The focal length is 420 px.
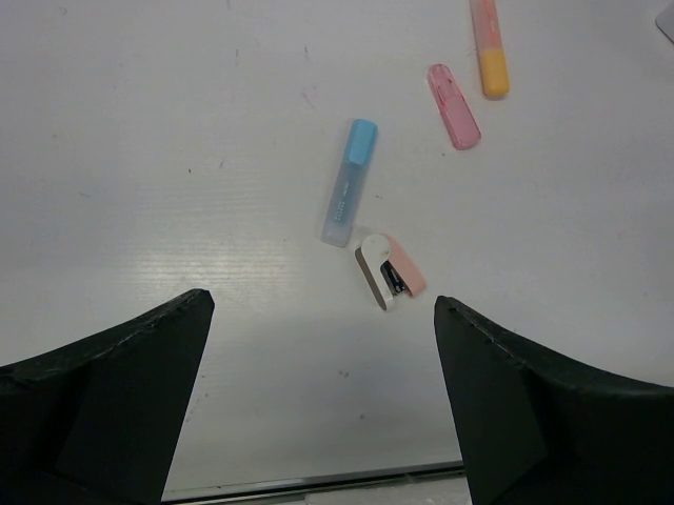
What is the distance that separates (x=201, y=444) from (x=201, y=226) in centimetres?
17.9

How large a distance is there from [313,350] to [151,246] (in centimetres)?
16.2

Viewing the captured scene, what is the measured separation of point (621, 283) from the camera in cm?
40.2

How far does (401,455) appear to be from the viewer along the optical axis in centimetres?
35.4

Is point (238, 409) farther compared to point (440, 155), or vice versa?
point (440, 155)

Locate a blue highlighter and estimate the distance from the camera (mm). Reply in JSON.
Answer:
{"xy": [348, 184], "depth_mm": 363}

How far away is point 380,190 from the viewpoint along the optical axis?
379 millimetres

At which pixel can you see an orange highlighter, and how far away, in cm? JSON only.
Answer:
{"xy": [489, 47], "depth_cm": 39.6}

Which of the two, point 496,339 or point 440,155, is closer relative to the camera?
point 496,339

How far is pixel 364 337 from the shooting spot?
36.1cm

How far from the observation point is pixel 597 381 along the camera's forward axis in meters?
0.071

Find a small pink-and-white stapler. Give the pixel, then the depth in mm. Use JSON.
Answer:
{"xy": [388, 271], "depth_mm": 349}

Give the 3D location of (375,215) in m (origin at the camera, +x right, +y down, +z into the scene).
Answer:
(0.035, -0.037, 0.376)

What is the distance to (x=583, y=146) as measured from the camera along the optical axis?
414 millimetres

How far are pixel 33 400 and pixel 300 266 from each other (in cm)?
29.7

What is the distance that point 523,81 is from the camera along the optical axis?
0.414m

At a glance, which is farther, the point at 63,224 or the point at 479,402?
the point at 63,224

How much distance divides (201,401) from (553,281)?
13.22 inches

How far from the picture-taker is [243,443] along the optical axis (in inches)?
13.30

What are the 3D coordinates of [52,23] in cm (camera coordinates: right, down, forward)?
(-24.7, -20.2, 35.5)
